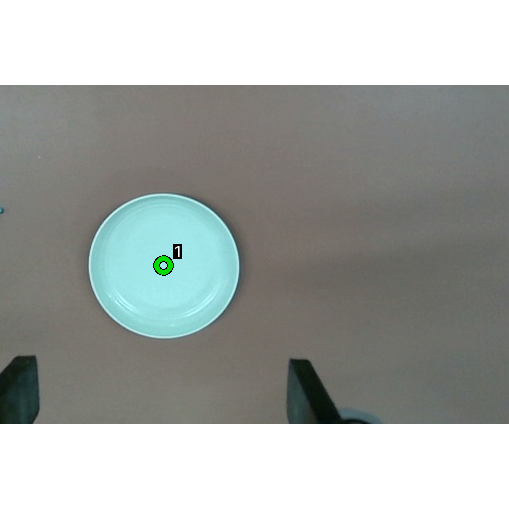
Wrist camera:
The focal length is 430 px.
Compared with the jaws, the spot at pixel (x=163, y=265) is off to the left.
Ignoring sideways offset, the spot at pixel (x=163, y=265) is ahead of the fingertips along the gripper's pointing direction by 16.3 inches.
